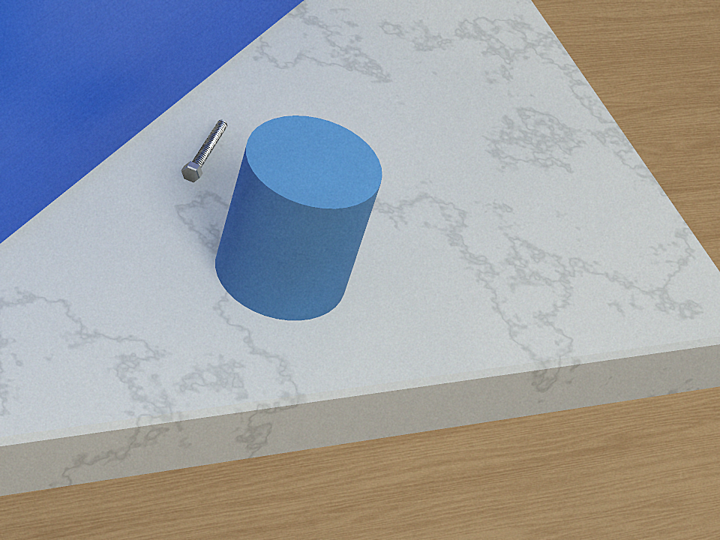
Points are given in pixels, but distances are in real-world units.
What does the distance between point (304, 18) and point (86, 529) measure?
716 mm

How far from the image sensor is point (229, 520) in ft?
4.982

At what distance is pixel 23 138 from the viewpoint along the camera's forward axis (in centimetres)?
68.0

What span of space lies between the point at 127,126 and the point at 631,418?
100.1cm

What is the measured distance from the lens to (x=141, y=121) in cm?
76.2

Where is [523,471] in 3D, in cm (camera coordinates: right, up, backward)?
(12.3, -15.2, -162.4)

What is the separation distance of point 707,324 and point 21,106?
10.23 inches

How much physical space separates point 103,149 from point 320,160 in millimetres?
88

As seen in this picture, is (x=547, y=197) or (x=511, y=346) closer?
(x=511, y=346)

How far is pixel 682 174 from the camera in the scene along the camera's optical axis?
76.55 inches

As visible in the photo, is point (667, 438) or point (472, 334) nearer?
point (472, 334)

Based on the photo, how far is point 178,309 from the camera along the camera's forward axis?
708 millimetres

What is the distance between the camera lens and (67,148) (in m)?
0.715

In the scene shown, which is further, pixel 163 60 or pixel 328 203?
pixel 163 60

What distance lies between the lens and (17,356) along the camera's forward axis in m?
0.676

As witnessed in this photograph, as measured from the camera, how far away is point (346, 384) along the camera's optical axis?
2.304ft

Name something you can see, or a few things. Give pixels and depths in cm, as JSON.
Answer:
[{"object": "bolt", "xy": [203, 153], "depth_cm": 76.2}]

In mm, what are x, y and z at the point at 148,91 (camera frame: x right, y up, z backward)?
(-74, 63, -753)
